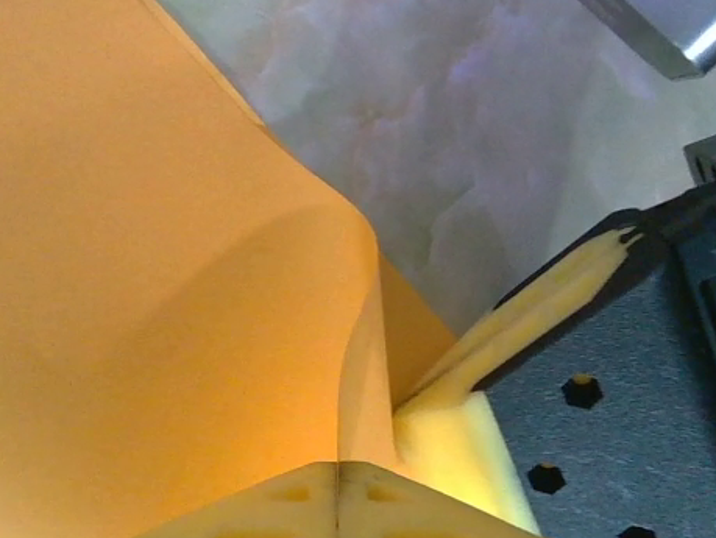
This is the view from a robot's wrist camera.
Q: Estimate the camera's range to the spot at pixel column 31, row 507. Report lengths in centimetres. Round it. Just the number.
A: 10
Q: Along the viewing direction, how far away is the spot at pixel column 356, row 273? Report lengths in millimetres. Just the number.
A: 139
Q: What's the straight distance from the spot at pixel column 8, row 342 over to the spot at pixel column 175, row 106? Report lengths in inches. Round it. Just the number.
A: 2
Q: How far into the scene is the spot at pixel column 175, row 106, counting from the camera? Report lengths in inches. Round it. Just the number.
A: 5
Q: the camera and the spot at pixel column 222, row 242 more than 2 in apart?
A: yes
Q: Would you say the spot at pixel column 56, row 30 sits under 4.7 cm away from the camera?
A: no
